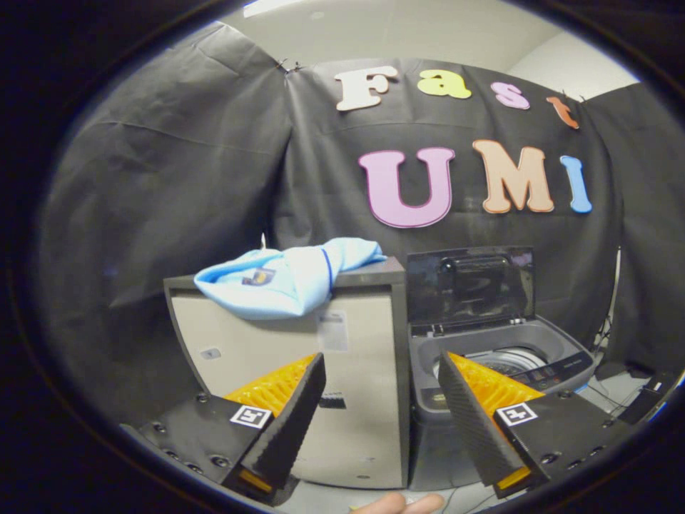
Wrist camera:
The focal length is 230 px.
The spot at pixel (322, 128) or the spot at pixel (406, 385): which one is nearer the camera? The spot at pixel (406, 385)
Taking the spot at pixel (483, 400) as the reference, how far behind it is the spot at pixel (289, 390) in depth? 2.6cm
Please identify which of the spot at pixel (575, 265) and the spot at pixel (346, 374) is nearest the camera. The spot at pixel (346, 374)
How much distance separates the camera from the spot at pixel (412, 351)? 43.8cm
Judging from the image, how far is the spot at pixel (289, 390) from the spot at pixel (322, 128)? 87.1cm
